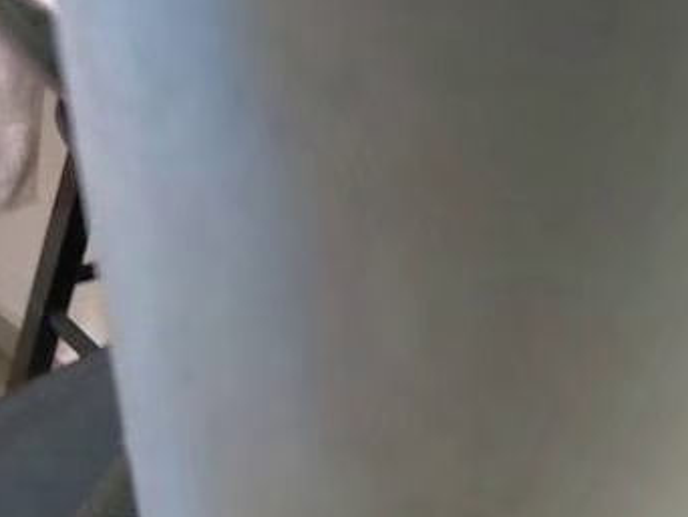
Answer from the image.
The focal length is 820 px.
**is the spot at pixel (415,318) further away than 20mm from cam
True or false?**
True

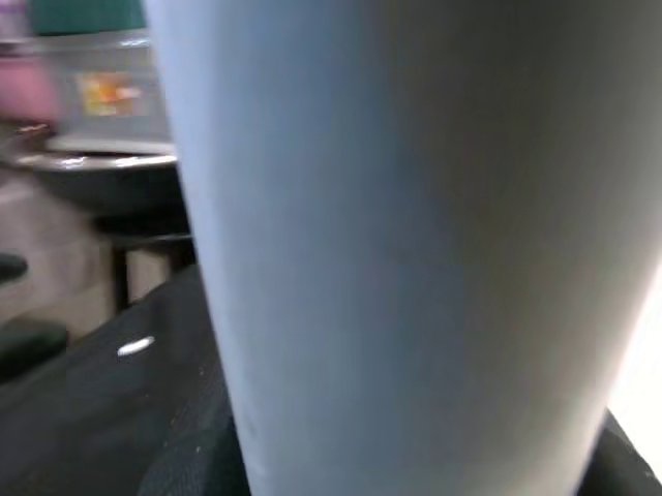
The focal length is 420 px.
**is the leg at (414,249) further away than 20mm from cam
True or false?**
True

